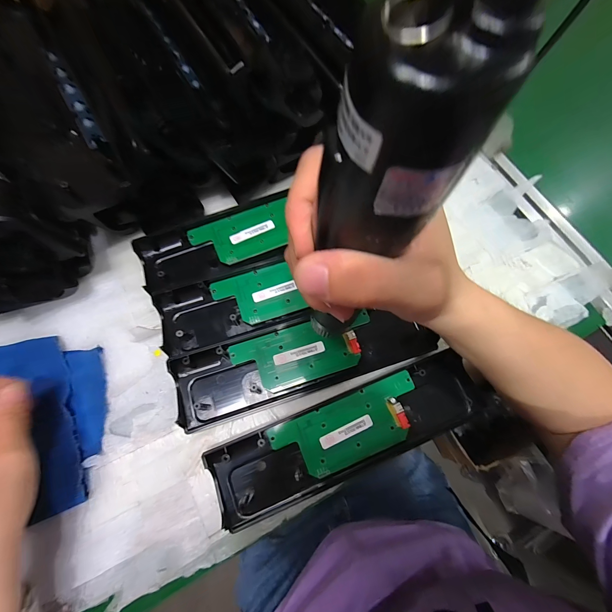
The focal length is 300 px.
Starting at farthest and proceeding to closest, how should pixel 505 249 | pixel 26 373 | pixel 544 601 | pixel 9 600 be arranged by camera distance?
1. pixel 505 249
2. pixel 26 373
3. pixel 544 601
4. pixel 9 600

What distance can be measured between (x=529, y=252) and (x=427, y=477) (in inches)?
12.61

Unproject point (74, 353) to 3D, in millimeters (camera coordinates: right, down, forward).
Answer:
(-220, 46, 281)

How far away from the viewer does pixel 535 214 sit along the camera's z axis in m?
0.357

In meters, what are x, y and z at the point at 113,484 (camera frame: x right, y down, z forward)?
(-0.163, 0.152, 0.246)

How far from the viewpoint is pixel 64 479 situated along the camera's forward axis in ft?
0.781

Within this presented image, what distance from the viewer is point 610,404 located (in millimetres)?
220

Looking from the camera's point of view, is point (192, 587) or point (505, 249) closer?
point (505, 249)

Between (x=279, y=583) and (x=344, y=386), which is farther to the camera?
(x=279, y=583)

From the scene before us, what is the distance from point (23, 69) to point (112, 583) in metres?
0.464

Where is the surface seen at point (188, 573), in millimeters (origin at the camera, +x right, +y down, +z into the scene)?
(-94, 215, 230)

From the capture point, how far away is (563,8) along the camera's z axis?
0.755 m

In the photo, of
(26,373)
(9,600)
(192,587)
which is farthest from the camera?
(192,587)

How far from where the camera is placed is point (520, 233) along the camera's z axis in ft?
1.115

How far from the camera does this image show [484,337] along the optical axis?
0.587 ft

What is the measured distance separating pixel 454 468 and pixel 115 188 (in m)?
1.178

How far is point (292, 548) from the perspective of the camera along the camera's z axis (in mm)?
365

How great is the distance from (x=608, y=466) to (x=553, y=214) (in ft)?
0.947

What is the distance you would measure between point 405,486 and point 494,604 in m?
0.194

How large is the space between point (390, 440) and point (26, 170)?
0.389 m

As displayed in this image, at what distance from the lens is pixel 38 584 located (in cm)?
22.1

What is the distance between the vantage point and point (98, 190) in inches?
10.77
